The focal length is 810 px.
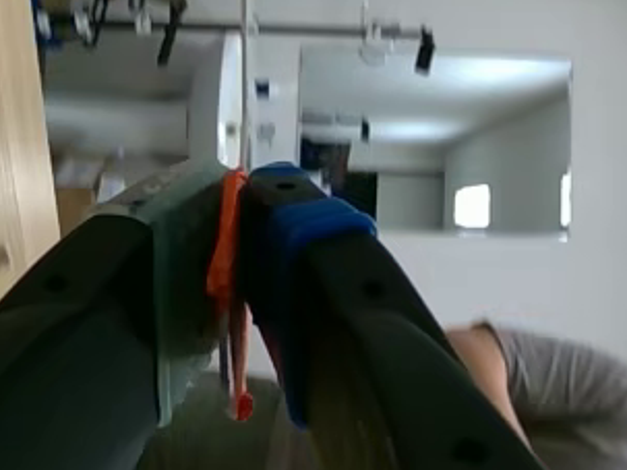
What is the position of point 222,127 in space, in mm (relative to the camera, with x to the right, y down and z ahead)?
(-253, -300, 2237)

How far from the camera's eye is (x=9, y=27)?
474 millimetres

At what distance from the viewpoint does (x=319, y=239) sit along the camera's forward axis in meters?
0.103

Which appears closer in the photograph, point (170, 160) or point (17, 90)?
point (17, 90)

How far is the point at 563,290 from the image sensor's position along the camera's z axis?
2.558 meters

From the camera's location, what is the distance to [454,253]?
2566 mm

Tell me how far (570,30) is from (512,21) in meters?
0.186

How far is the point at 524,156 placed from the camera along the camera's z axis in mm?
2696

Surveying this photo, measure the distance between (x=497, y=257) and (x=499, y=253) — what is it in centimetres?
1.5

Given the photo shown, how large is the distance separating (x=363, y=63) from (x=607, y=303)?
3.538ft

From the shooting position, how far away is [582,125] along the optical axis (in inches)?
99.82

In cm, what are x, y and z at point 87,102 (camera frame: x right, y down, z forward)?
(-64.9, -38.2, 230.8)

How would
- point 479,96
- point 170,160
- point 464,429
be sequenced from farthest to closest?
point 479,96 > point 170,160 > point 464,429

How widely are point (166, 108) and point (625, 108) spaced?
142.9 cm

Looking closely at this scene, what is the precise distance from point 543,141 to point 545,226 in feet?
0.912

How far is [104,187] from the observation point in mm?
2141

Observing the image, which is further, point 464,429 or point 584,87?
point 584,87

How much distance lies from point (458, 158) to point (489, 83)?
0.279 m

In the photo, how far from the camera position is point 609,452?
1.007 meters

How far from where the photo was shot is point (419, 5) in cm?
252.1

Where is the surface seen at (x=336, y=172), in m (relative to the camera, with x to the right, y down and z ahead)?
(0.077, -0.213, 2.751)

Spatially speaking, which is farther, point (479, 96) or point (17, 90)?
point (479, 96)

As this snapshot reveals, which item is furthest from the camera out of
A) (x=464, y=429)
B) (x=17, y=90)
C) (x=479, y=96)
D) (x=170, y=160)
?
(x=479, y=96)
